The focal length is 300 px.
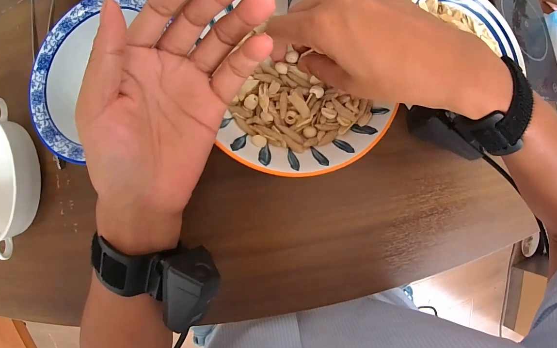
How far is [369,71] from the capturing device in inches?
6.42

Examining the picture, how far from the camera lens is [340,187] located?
26.8 cm

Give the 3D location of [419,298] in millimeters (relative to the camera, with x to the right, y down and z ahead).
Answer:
(622, 578, 1159)

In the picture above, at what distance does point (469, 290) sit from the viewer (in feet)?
3.962

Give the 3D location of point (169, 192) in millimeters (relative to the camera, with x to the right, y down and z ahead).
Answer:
(-67, 11, 172)

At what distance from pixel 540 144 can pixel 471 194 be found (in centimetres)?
17.5

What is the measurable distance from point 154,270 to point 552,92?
1.963 ft

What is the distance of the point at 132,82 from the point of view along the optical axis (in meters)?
0.150

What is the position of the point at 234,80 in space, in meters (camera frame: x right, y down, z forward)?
(-0.027, -0.055, 0.169)

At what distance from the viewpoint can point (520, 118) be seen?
133 millimetres

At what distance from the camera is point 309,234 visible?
26.7cm

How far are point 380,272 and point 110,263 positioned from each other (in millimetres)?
246

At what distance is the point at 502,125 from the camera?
13.9 centimetres

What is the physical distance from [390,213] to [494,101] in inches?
6.58

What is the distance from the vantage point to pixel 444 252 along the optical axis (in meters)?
0.292

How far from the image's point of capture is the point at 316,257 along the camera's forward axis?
268 millimetres
